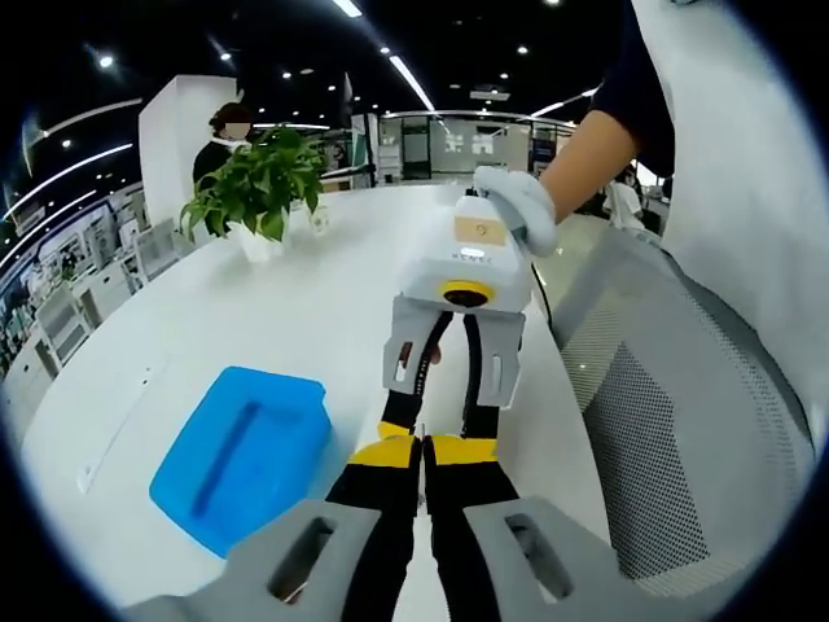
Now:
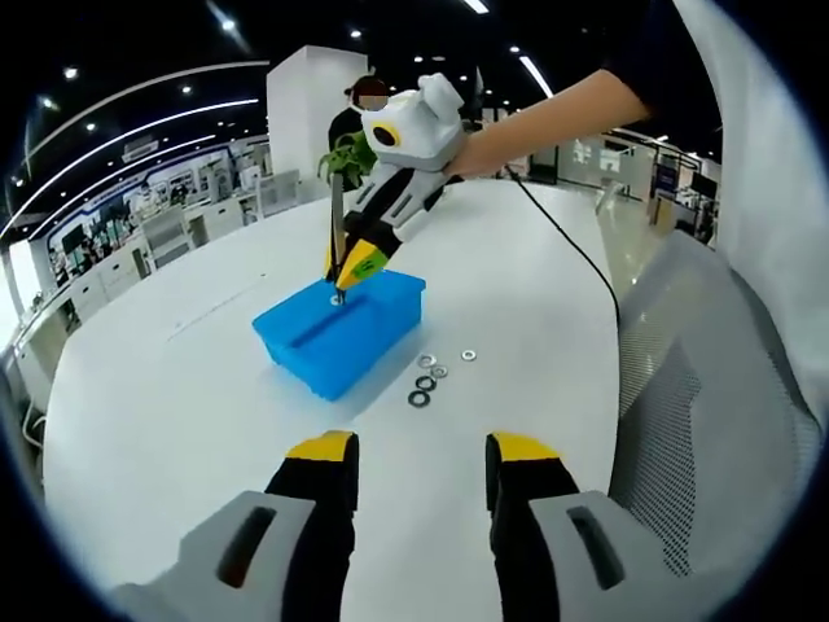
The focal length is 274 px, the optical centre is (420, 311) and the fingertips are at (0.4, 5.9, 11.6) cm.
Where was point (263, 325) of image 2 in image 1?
[161, 489]
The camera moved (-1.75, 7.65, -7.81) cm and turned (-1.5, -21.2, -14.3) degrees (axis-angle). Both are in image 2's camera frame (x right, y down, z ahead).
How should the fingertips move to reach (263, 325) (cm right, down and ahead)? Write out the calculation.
Match in image 1: (161, 489)
Lens distortion: too large to triangulate
Depth ≈ 26.1 cm
Right of the camera ≈ -16.9 cm
Down from the camera ≈ 1.5 cm
From the fingertips = (right, down, depth) − fingertips = (-16.9, 1.5, 26.1) − (0.4, 5.9, 11.6) = (-17.3, -4.4, 14.5) cm
Would the fingertips close on that exact spot? no
